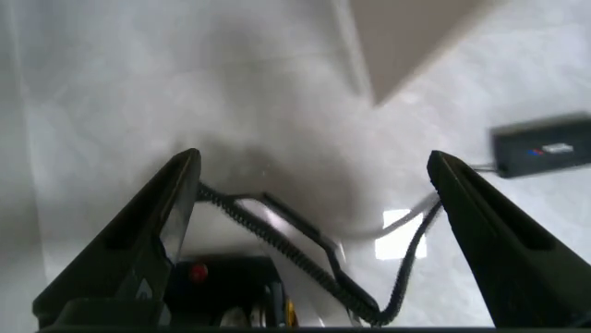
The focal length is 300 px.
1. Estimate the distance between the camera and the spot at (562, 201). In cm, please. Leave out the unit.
64
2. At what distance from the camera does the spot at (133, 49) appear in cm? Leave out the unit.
77
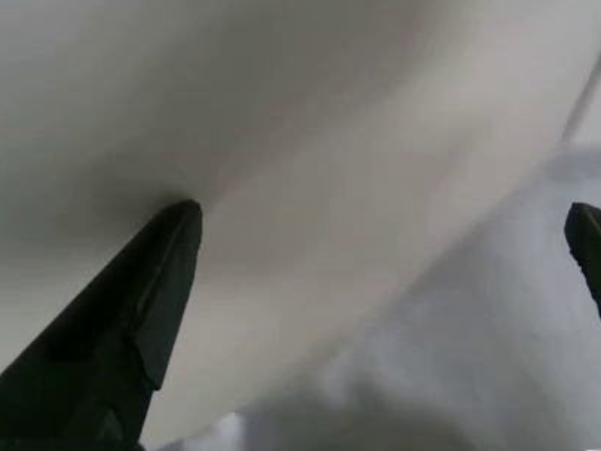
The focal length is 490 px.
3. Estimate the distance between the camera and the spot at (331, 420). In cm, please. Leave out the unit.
71
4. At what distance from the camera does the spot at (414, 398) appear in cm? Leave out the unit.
67
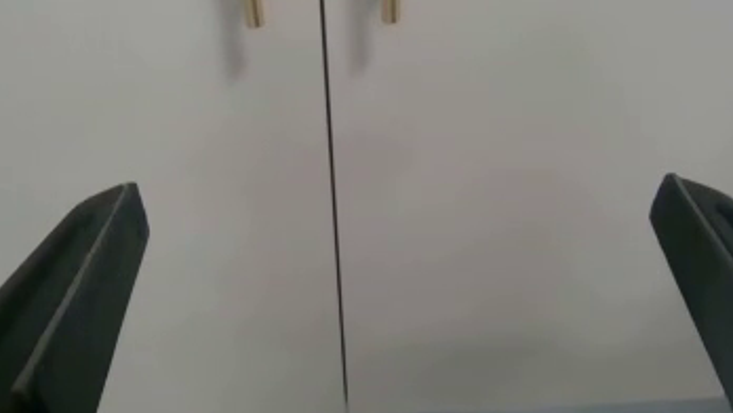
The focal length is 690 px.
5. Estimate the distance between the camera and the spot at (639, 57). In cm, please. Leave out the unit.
44
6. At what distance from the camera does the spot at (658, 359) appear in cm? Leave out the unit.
65
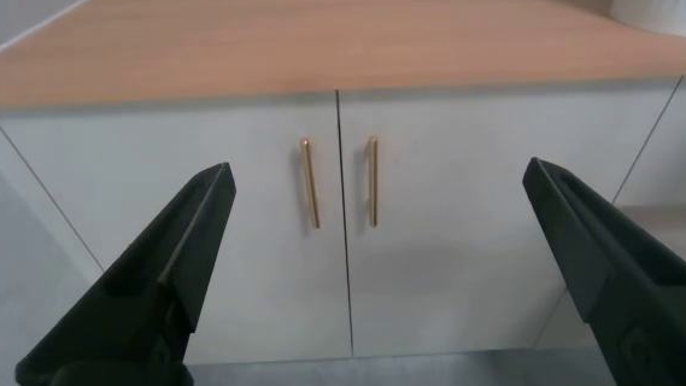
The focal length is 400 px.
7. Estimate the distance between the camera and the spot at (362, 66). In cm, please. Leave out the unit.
41
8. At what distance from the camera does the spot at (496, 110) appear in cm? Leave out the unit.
43
